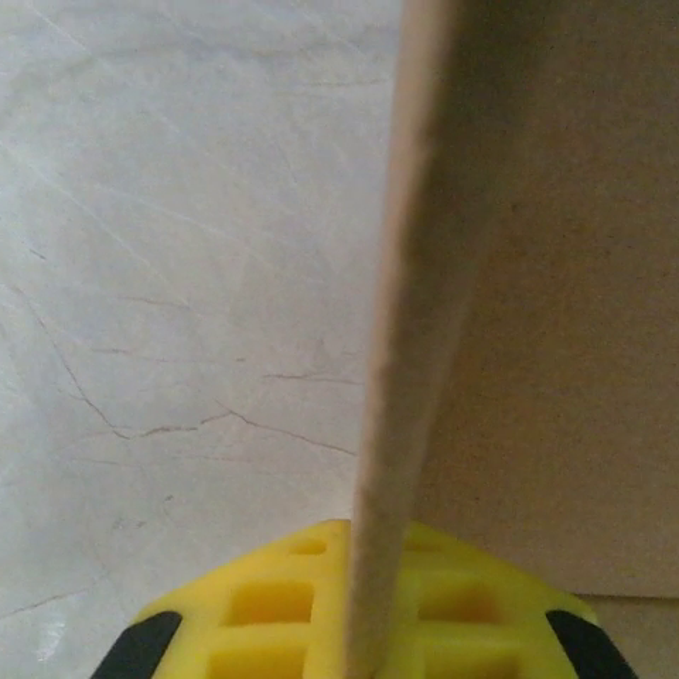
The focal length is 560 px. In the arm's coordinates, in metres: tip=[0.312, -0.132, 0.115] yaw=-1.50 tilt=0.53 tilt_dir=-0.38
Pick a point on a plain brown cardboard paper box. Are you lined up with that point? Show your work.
Plain brown cardboard paper box: pixel (624, 446)
Where the gripper would land: (288, 451)
Error right in the image ≈ 0.085 m
Error up in the image ≈ 0.006 m
Image right, in the arm's axes = (cos(yaw), sin(yaw)) = (cos(-1.50), sin(-1.50)) = (0.071, -0.997)
Image up, in the arm's axes = (-sin(yaw), cos(yaw)) = (0.997, 0.071)
Move = error right * image right + error up * image up = 0.085 * (0.071, -0.997) + 0.006 * (0.997, 0.071) = (0.012, -0.084) m
New position = tip + move = (0.312, -0.132) + (0.012, -0.084) = (0.324, -0.216) m
Length of the move = sqrt(0.012^2 + (-0.084)^2) = 0.085 m
Lined up (within 0.02 m)? 0.085 >= 0.02, so no
